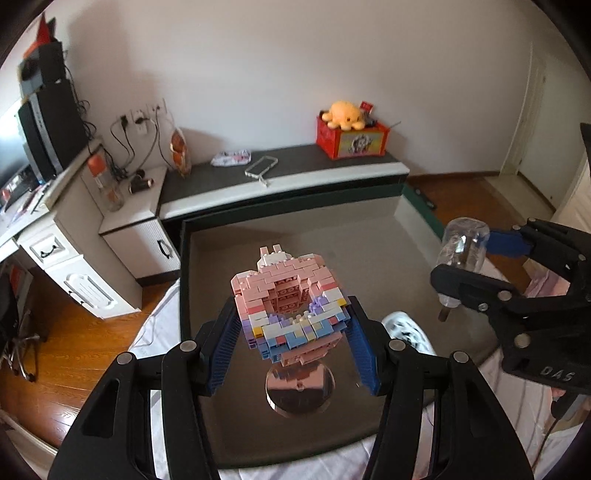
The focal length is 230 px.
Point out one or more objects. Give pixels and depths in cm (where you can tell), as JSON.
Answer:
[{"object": "pink round lid", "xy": [300, 391], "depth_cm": 12.3}, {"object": "phone case", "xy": [260, 166], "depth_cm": 97.1}, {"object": "striped cloth", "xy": [159, 329], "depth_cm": 19.9}, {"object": "orange plush", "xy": [344, 114], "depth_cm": 88.4}, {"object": "bottle", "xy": [462, 251], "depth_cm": 12.0}, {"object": "dark-rimmed storage box", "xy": [229, 369]}]

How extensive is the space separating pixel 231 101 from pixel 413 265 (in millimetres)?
998

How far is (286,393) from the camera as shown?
0.400 feet

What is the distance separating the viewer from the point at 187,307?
172mm

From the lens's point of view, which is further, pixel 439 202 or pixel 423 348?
pixel 439 202

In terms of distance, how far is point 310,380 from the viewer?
5.04 inches

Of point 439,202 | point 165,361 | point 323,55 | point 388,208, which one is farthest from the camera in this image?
point 439,202

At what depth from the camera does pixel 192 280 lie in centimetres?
19.9

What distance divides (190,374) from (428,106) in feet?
5.663

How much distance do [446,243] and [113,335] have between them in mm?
1302

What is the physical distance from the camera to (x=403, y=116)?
1.149m

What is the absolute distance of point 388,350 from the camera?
0.242 ft

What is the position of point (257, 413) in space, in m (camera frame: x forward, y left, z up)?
(0.149, 0.027, -0.141)

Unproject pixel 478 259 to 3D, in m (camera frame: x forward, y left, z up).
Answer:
(0.116, -0.130, -0.011)

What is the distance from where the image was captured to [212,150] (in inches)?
39.75

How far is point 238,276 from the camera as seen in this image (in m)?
0.108

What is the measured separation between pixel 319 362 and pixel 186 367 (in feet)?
0.322

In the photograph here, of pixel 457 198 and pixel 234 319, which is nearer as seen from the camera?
pixel 234 319
